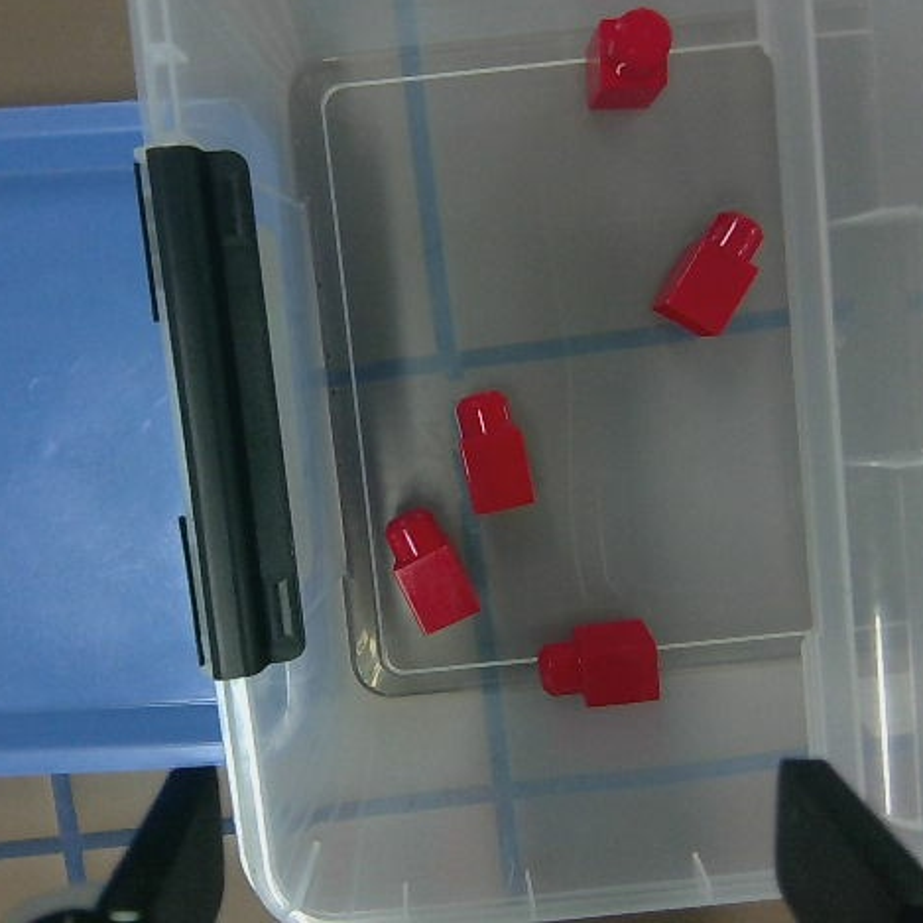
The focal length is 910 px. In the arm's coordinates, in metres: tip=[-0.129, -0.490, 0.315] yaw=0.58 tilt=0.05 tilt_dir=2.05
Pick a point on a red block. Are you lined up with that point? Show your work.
Red block: at (707, 284)
Going straight down, the gripper lands at: (448, 524)
Offset right in the image ≈ 0.122 m
Offset up in the image ≈ 0.116 m
Image right, in the arm's axes = (cos(yaw), sin(yaw)) = (cos(0.58), sin(0.58)) = (0.836, 0.548)
Image up, in the arm's axes = (-sin(yaw), cos(yaw)) = (-0.548, 0.836)
Move = offset right × image right + offset up × image up = 0.122 × (0.836, 0.548) + 0.116 × (-0.548, 0.836) = (0.038, 0.164) m
Target = tip + move = (-0.129, -0.490) + (0.038, 0.164) = (-0.091, -0.326) m
Distance to move = √(0.038² + 0.164²) = 0.168 m
Lined up (within 0.02 m)? 0.168 ≥ 0.02, so no
